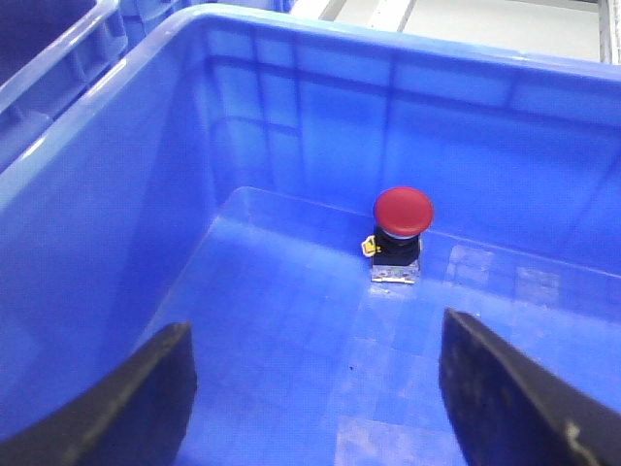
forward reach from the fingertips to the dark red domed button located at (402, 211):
19.5 cm
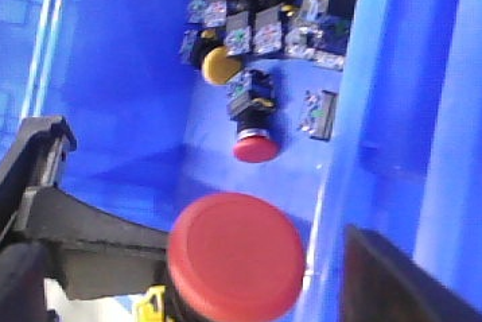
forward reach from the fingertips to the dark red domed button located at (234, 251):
5.5 cm
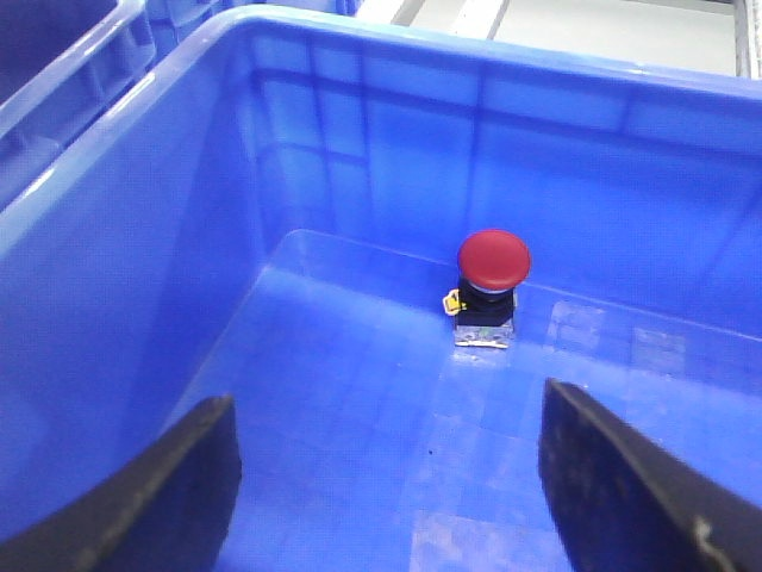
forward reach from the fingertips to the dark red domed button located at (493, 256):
19.6 cm
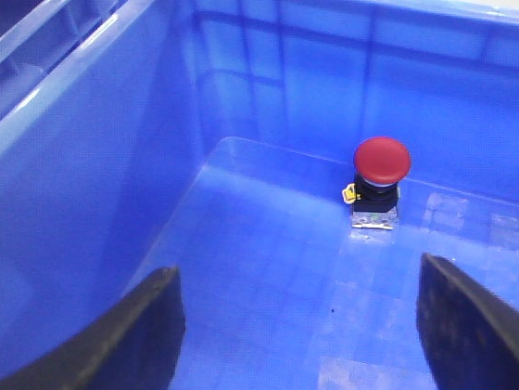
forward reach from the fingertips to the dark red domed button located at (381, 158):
19.6 cm
